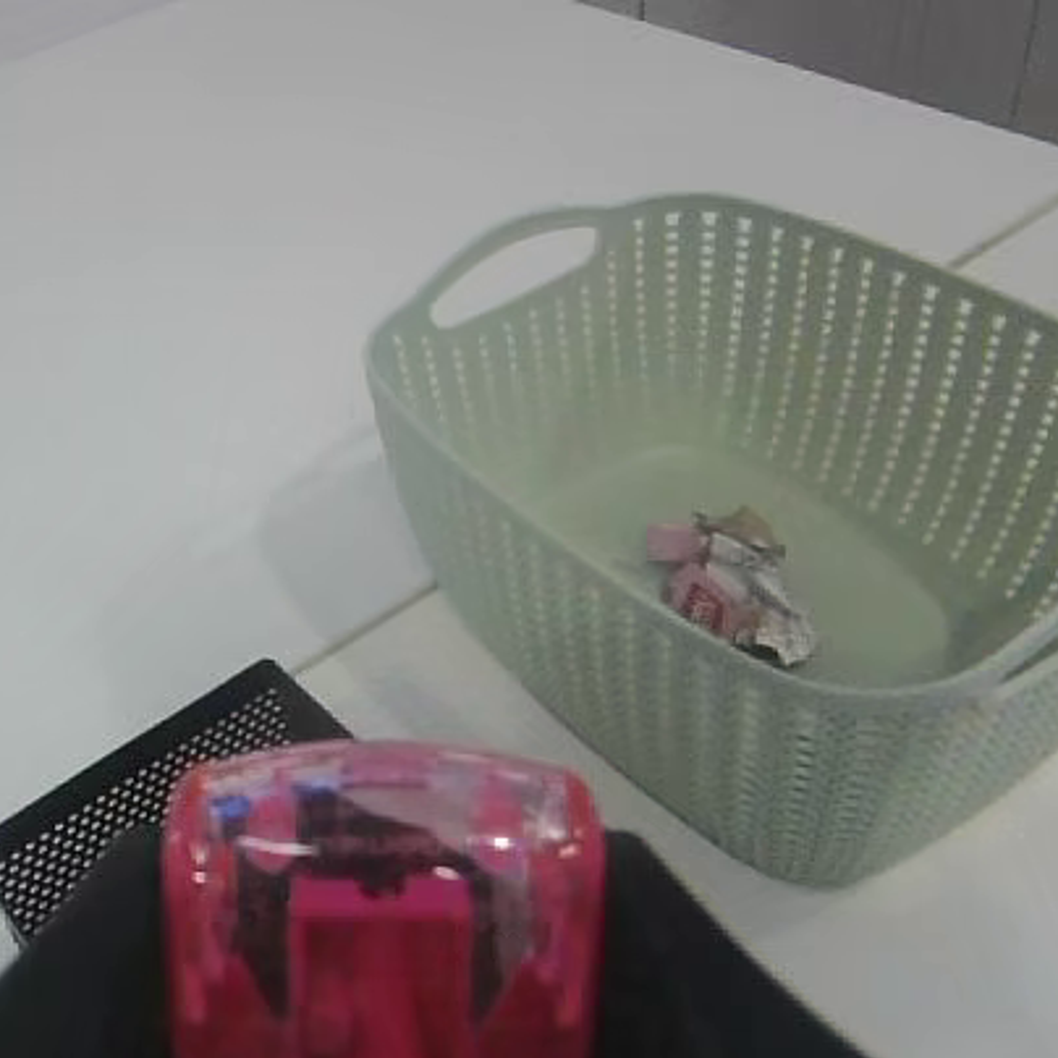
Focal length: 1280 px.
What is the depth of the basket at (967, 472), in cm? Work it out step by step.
Actual size ≈ 17.3 cm
Opposite edges: (579, 734), (931, 265)
Size in pixels = √((931 - 579)² + (734 - 265)²) = 586 px
Distance from the camera = focal length × actual size / size in pixels = 1280 × 17.3 / 586 = 37.8 cm
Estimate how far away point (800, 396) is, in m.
0.433
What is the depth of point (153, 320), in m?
0.591
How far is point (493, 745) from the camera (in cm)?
38.2
